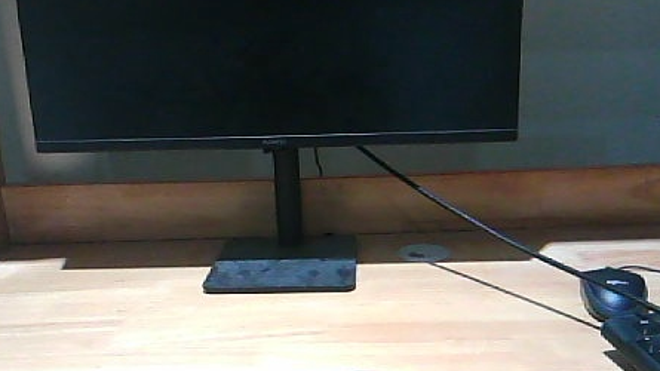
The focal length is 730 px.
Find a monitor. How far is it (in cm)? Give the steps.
Location: (266, 23)
Edges: (30, 102), (518, 102)
Size in pixels = 518 - 30 = 488 px
True size ≈ 53.8 cm
Distance from the camera = focal length × true size / size in pixels = 730 × 53.8 / 488 = 80.5 cm
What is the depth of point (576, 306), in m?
0.768
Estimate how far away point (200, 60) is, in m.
0.808
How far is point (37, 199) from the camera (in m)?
0.987
